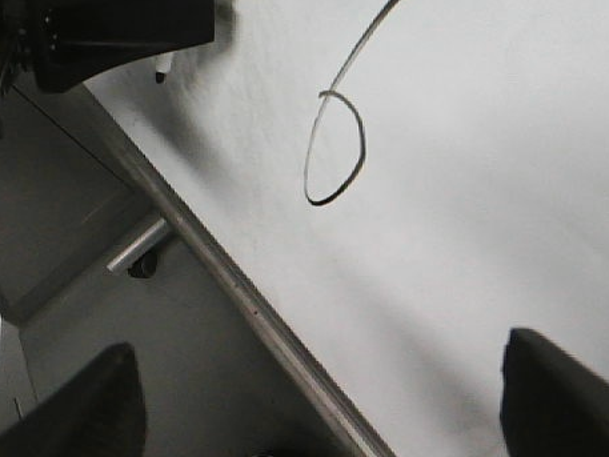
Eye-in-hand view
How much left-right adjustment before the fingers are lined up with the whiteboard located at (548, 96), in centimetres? right by 6.4 cm
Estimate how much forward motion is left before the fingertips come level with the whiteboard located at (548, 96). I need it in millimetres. roughly 82 mm
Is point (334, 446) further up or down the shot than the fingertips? down
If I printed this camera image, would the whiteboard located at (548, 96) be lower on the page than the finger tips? no
